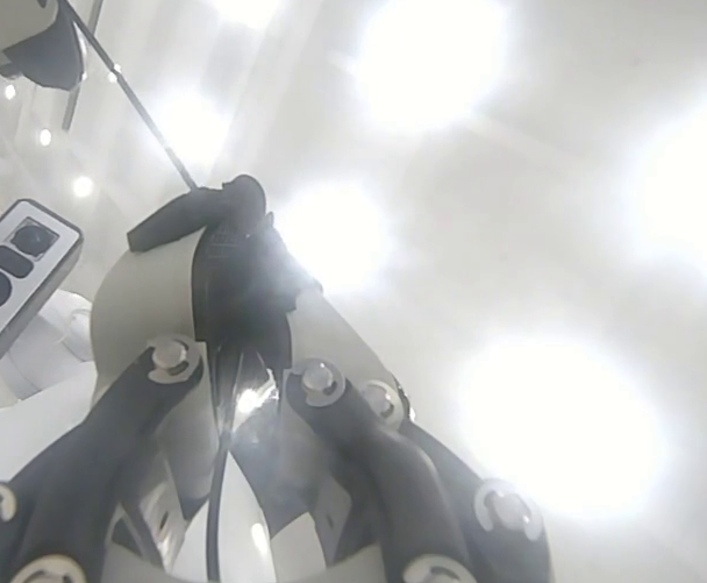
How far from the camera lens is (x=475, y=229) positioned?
4.28m

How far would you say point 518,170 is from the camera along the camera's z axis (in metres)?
4.11

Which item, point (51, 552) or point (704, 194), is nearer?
point (51, 552)

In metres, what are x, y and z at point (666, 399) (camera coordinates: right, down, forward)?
(2.028, 0.690, 4.073)

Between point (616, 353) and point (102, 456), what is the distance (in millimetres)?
4430

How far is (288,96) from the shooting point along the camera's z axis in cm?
471.3

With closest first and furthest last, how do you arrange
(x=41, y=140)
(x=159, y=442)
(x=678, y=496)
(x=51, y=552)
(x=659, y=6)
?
(x=51, y=552)
(x=159, y=442)
(x=659, y=6)
(x=678, y=496)
(x=41, y=140)

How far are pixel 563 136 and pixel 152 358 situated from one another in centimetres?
430.2

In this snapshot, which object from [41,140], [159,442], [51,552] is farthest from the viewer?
[41,140]

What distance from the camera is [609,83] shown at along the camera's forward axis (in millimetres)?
3820

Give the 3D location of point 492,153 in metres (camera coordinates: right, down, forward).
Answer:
(0.995, -1.085, 4.151)

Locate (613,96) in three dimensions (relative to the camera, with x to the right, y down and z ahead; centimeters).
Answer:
(169.5, -136.0, 383.0)

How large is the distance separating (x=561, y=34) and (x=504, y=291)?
1.89 metres

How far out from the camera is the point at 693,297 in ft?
12.79

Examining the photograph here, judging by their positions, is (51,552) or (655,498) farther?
(655,498)

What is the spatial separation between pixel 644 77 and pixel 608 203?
842 millimetres

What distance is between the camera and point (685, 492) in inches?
163.30

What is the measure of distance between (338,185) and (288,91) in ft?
3.43

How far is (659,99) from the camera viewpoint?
12.299 feet

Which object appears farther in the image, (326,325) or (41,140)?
(41,140)

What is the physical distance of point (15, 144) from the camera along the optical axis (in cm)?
609.3

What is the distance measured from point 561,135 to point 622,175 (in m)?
0.47

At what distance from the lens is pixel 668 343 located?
3996mm
